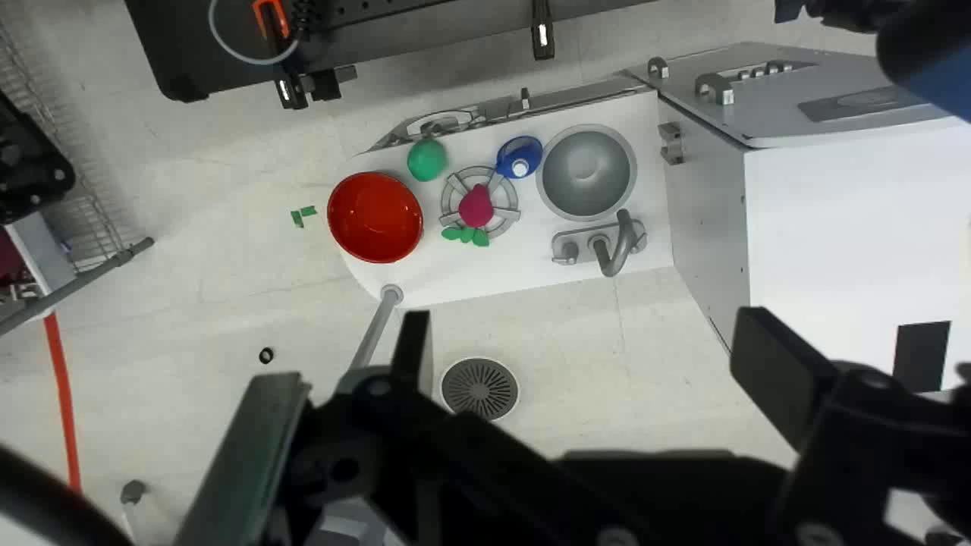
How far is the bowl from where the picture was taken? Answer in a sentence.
Looking through the camera, the bowl is about 37.7 inches away.
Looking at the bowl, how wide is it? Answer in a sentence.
The width across the bowl works out to 6.2 inches.
